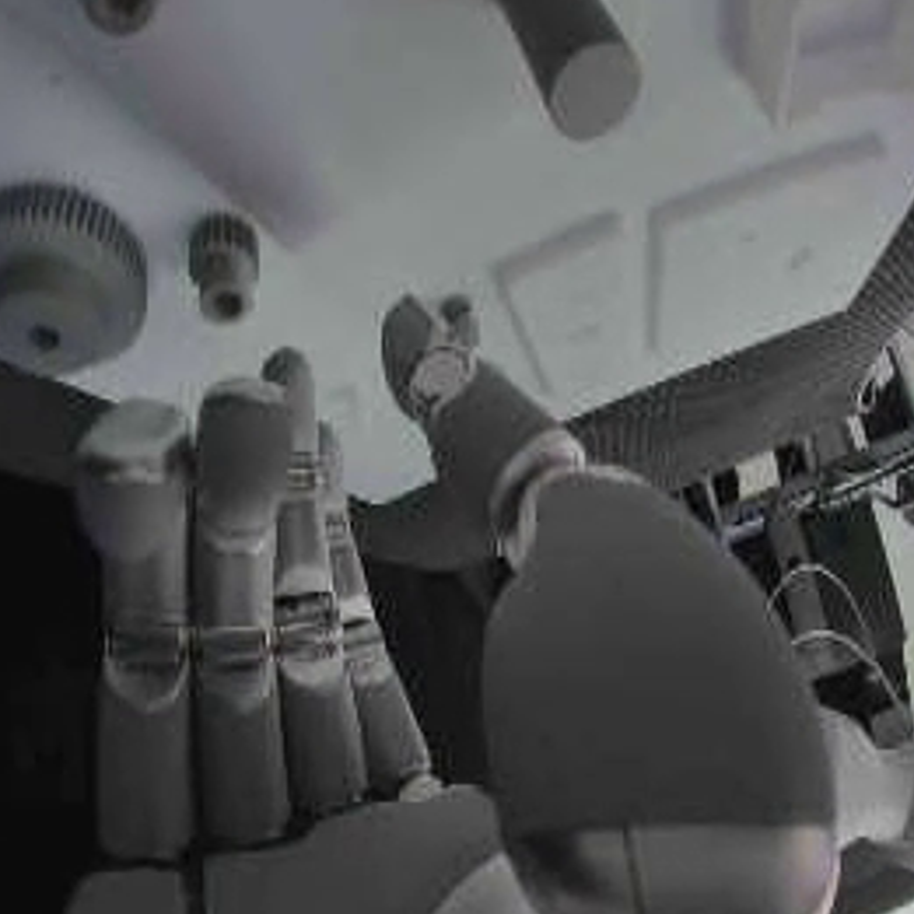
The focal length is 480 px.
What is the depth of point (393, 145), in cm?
10.7
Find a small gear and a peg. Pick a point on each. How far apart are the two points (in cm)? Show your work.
Small gear: at (229, 253), depth ≈ 11.8 cm
Peg: at (565, 26), depth ≈ 5.6 cm
Difference across the image ≈ 7.9 cm
Depth difference = 11.8 - 5.6 = 6.2 cm
Straight-line distance = √(difference across the image² + depth difference²) = √(7.9² + 6.2²) = 10.0 cm
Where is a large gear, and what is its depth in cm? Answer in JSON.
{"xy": [54, 264], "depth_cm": 9.6}
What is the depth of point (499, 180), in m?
0.135
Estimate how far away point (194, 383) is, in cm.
18.8
